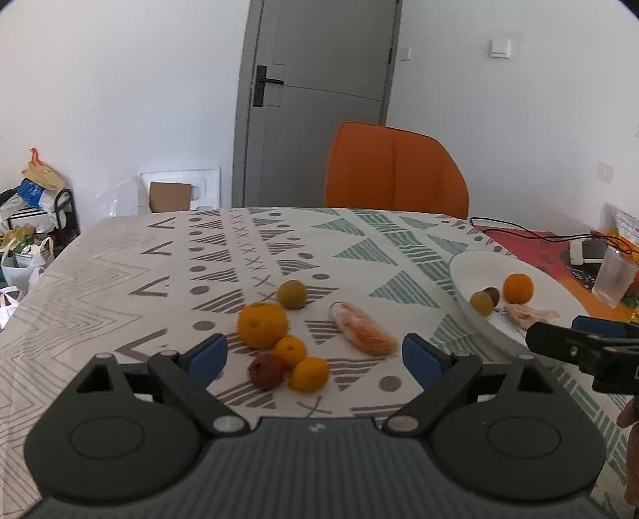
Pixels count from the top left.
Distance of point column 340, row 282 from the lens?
About 311 millimeters.
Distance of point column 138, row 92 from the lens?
About 1154 millimeters.
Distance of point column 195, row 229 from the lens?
About 387 millimeters.
